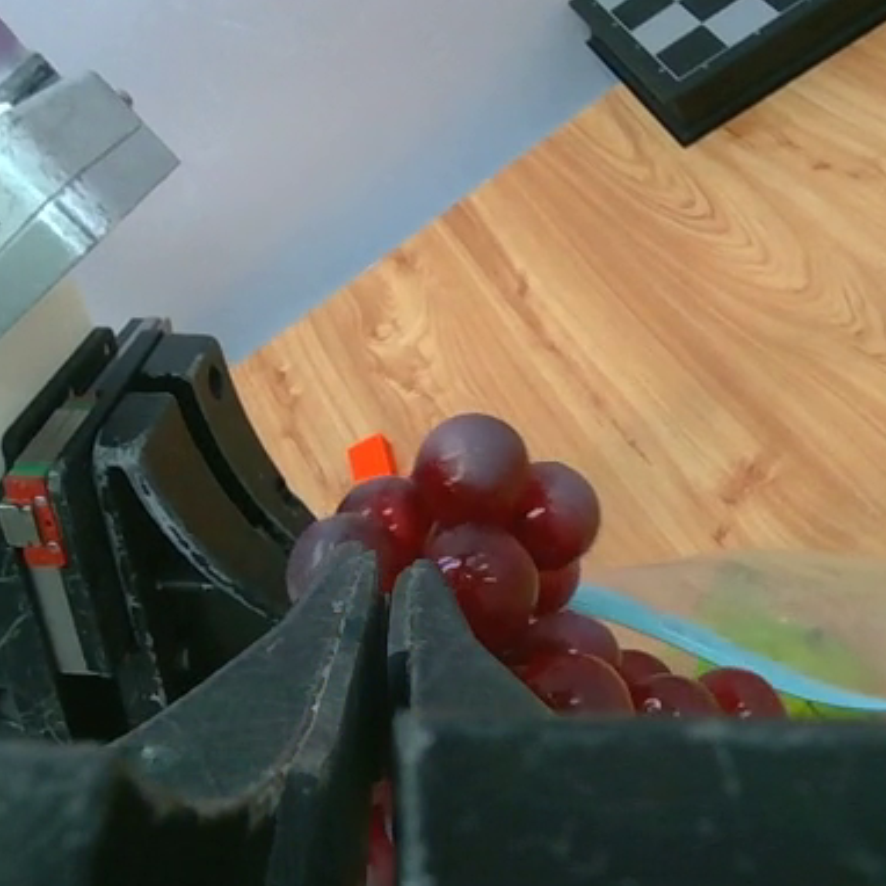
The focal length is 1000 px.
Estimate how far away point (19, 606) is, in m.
0.19
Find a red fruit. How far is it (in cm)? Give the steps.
Location: (557, 520)
Edge pixels: (541, 567), (573, 470)
Apparent size = √((573 − 541)² + (567 − 470)²) = 102 px
True size ≈ 1.8 cm
Distance from the camera = focal length × true size / apparent size = 1000 × 1.8 / 102 = 17.6 cm
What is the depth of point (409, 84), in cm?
70.4
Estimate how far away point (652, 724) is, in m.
0.04
